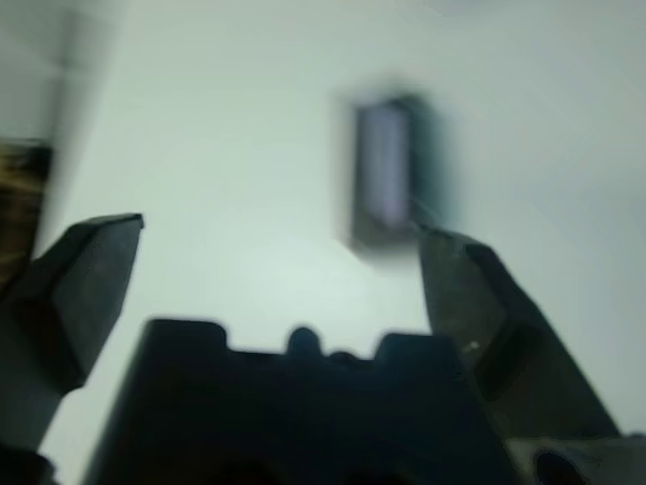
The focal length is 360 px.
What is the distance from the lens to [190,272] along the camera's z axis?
0.357 meters

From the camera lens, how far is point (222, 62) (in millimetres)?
420

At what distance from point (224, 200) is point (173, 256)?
0.289ft

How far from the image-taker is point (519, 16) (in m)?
0.265

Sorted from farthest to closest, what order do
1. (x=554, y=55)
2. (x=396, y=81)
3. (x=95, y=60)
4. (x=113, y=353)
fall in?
1. (x=95, y=60)
2. (x=113, y=353)
3. (x=396, y=81)
4. (x=554, y=55)

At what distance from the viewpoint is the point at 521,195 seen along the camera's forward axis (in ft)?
0.771

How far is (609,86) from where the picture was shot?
22.9 centimetres

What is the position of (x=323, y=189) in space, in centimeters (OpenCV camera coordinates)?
(0.0, -4.5, 30.7)

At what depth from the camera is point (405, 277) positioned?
25.3 centimetres

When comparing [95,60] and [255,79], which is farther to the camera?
[95,60]

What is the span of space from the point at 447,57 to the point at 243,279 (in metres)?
0.239

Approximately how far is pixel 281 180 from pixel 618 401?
26.9cm

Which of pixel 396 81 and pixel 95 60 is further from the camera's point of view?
pixel 95 60

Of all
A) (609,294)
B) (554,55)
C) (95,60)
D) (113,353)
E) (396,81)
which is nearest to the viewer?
(609,294)

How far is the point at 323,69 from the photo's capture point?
341 millimetres

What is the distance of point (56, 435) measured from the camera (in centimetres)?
38.8

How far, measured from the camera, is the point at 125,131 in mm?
497

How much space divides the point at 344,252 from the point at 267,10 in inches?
11.75

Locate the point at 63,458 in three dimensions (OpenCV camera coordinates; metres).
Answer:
(-0.302, 0.253, 0.370)

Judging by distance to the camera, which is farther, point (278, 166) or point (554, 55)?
point (278, 166)

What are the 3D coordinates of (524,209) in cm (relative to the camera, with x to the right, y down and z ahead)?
(11.9, -1.9, 23.2)

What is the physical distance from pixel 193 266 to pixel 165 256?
5.0 centimetres

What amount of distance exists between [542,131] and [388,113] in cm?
9.7
